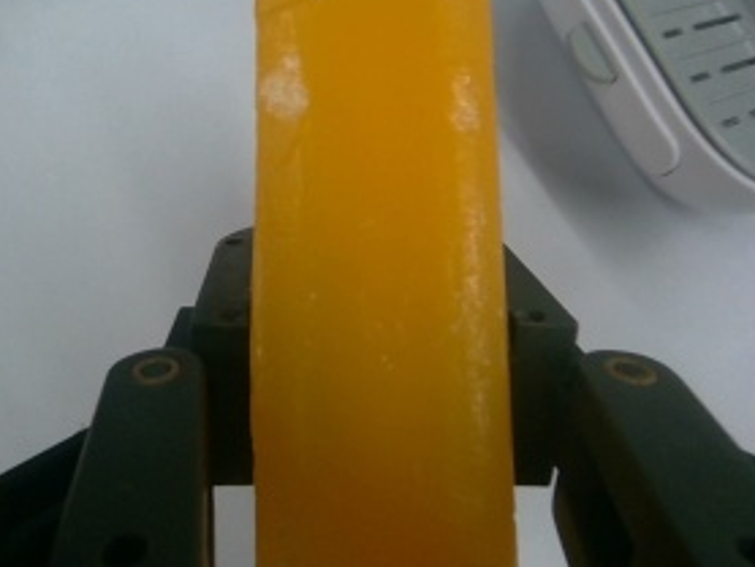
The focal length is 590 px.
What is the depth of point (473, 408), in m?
0.068
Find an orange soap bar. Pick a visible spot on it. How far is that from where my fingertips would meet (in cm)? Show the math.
Where the fingertips would meet: at (352, 275), depth ≈ 11.2 cm
Orange soap bar: at (381, 397), depth ≈ 6.8 cm
Forward = object depth - fingertip depth = 6.8 - 11.2 = -4.4 cm
Right of the fingertips ≈ 0.0 cm
Down from the fingertips ≈ 1.2 cm
Distance = sqrt(forward^2 + right^2 + down^2) = sqrt((-4.4)^2 + 0.0^2 + 1.2^2) = 4.6 cm
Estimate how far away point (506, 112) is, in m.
0.217
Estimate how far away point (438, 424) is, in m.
0.068
